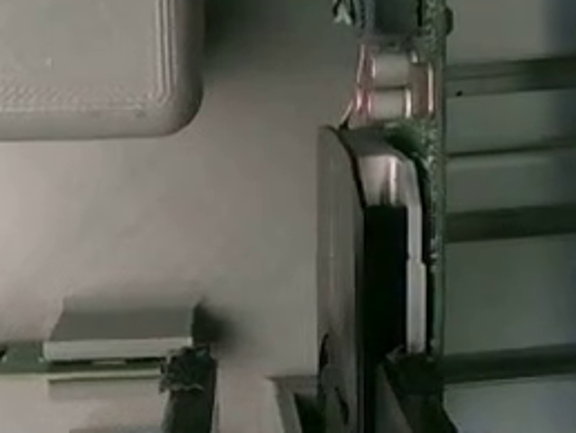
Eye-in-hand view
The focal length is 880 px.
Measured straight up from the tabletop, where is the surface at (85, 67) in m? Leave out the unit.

0.141

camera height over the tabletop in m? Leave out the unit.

0.229

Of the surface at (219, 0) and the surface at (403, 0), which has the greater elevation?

surface at (403, 0)

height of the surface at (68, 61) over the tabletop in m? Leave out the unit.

0.141

